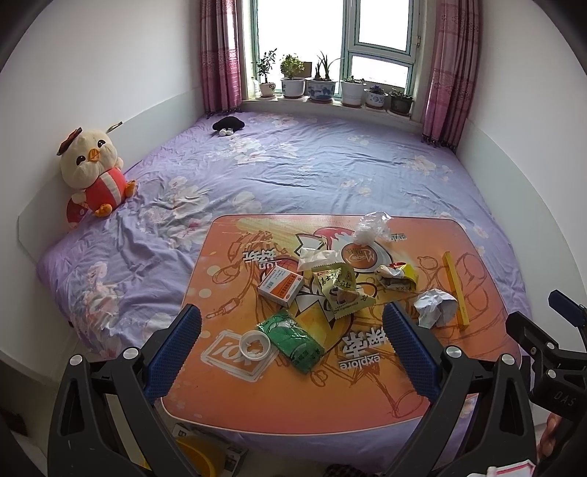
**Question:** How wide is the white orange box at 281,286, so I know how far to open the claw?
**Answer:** 5.2 cm

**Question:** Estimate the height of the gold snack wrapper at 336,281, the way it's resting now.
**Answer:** 4.5 cm

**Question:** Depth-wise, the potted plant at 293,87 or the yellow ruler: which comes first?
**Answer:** the yellow ruler

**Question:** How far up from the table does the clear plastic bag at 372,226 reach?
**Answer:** 4.9 cm

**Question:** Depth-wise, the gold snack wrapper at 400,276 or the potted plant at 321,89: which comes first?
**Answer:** the gold snack wrapper

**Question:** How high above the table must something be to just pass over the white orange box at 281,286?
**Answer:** 1.8 cm

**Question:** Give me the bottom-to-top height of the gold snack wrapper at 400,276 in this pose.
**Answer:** 3.3 cm

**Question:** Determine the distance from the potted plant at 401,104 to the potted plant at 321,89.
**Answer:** 62.4 cm

